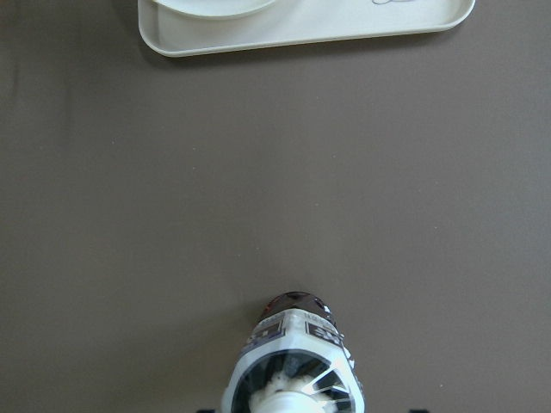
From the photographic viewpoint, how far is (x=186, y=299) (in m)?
0.35

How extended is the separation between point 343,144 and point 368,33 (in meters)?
0.10

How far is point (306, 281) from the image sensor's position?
0.34 meters

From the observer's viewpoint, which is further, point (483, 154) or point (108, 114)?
point (108, 114)

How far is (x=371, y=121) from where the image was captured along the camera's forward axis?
1.170 feet

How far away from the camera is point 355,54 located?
364 mm

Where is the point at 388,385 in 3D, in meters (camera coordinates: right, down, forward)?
(0.093, 0.150, 0.331)

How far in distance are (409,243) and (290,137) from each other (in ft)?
0.46

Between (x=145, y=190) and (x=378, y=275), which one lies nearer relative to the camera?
(x=378, y=275)

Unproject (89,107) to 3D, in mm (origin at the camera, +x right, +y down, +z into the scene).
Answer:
(-178, -93, 378)

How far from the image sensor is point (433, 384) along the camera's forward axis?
32.8 cm

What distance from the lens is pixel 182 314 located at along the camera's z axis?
0.35 m

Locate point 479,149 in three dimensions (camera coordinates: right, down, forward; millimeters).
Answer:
(177, -49, 347)

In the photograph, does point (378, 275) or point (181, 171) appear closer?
point (378, 275)

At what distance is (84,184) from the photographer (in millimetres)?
369

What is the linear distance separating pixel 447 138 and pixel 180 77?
0.25 meters

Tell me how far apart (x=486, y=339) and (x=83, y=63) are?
44.1 cm

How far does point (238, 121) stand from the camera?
36.5cm

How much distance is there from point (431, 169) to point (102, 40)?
33.1cm

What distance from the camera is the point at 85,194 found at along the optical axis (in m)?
0.37

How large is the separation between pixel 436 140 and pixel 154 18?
28.5 cm
